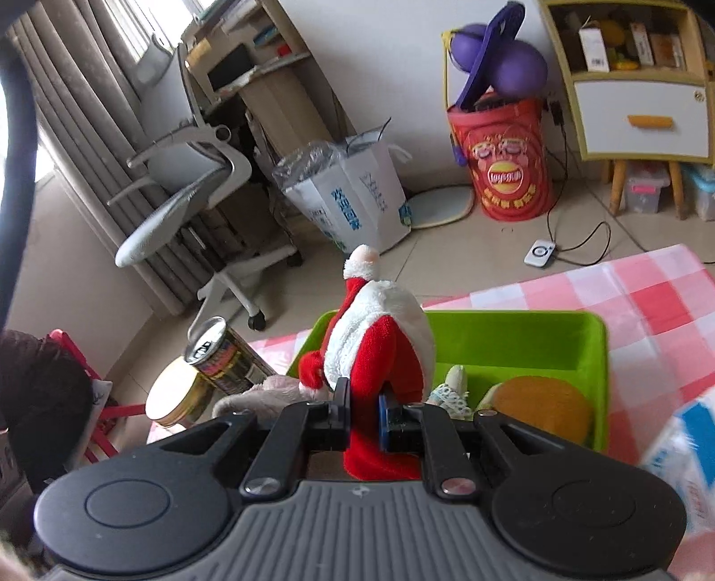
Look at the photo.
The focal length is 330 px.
point (107, 352) farther than the green bin @ (514, 335) by	108 cm
farther from lens, point (125, 301) or point (543, 179)	Point (125, 301)
3D distance between point (125, 301) and the green bin @ (514, 335)	173 cm
point (579, 114) distance to camera	53 cm
point (222, 368) z-depth	26 cm
point (567, 72) camera depth	47 cm
camera depth of point (410, 140)	108 cm
